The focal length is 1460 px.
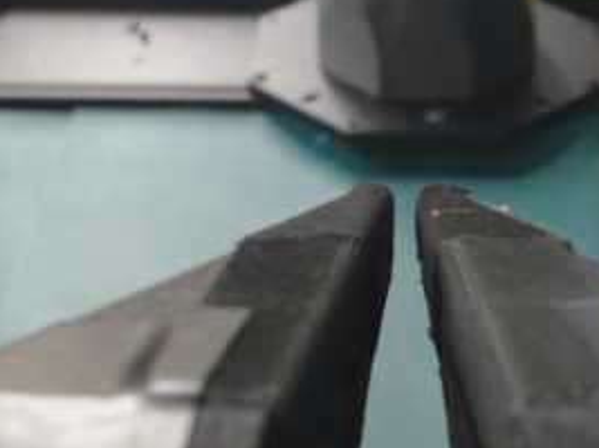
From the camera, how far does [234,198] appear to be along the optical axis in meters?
0.657

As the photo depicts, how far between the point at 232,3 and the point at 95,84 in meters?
0.120

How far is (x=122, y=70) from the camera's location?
0.769m

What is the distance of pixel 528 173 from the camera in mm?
660

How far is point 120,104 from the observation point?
28.99 inches

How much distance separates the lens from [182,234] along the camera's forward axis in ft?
2.084

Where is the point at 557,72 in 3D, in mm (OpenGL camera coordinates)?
(125, 73, -698)

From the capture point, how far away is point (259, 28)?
76.3 cm

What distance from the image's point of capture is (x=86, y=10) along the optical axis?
0.841 metres

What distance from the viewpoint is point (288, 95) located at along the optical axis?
0.691 meters

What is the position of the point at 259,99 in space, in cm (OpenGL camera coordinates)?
(-1.9, 6.0, -71.1)

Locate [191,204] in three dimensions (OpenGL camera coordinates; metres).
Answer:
(-0.047, 0.009, -0.654)

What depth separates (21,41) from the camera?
0.806 meters
